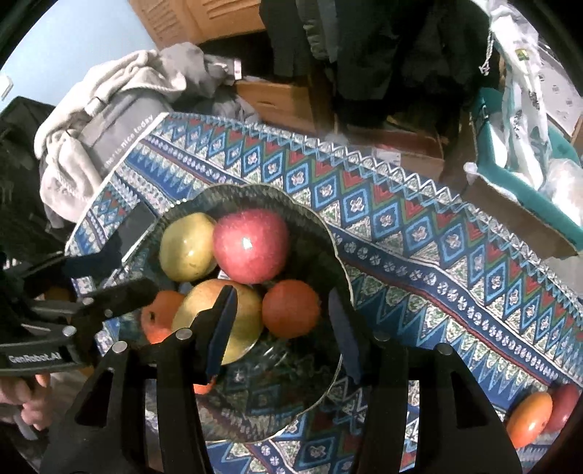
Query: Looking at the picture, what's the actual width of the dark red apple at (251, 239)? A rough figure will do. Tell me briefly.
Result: About 0.06 m, judging by the image.
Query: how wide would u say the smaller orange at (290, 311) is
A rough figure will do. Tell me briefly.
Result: Somewhere near 0.04 m.
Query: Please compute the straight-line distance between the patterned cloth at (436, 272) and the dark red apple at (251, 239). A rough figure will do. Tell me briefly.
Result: Around 0.15 m, point to point.
